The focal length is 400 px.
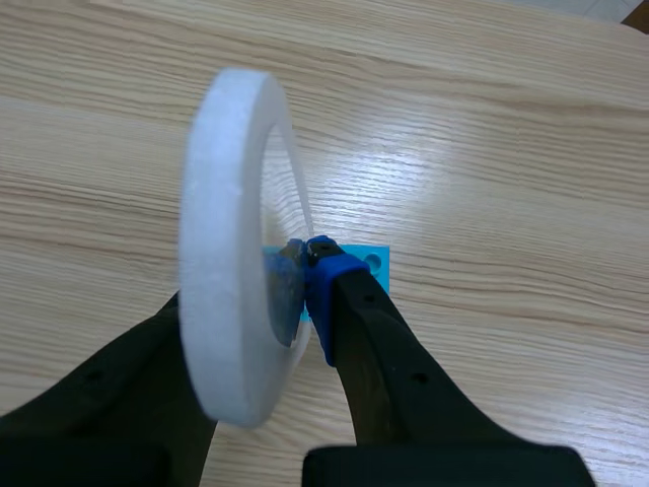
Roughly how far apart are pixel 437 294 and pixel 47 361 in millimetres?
224

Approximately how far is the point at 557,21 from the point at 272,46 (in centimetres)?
23.4

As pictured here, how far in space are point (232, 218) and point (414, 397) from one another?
0.131ft

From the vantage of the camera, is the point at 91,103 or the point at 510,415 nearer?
the point at 510,415

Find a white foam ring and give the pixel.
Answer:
[228,255]

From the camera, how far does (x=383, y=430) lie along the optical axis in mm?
67

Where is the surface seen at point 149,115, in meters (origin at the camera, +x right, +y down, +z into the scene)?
(-0.118, -0.082, 0.256)

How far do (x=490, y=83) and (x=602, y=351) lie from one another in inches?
7.91

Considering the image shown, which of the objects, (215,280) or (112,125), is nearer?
(215,280)

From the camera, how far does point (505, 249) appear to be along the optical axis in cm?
26.0

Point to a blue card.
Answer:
(375, 262)

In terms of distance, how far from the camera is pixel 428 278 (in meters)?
0.249

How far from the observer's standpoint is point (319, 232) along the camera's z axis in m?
0.248

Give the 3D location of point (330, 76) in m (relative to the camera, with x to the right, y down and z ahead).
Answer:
(0.000, -0.117, 0.280)

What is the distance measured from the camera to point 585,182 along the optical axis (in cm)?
28.1

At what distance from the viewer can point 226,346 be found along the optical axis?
65 mm

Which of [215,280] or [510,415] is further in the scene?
[510,415]

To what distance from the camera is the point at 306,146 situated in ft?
0.863

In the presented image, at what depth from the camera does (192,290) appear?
0.206 feet
